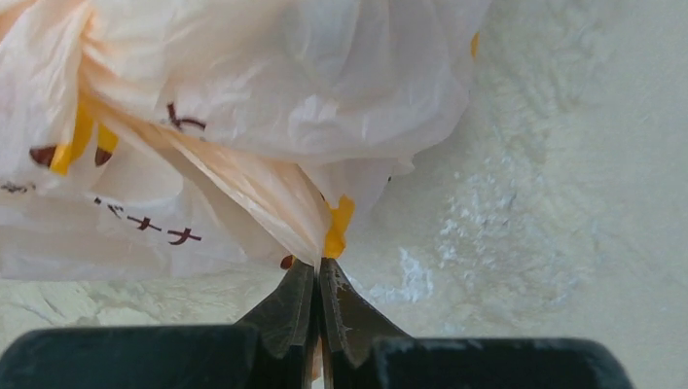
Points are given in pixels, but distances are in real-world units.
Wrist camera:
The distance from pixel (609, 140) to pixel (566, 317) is 0.10 m.
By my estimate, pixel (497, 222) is 0.22 m from the camera.
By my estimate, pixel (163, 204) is 0.14 m from the camera.
